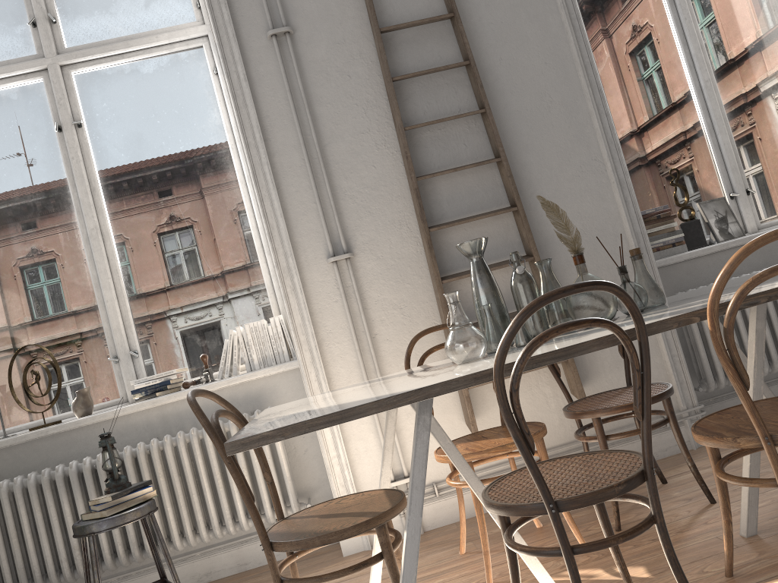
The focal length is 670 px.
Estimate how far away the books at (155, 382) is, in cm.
344.3
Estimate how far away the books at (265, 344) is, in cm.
356.3
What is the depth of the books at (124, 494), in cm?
287.0
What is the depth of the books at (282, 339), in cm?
355.4
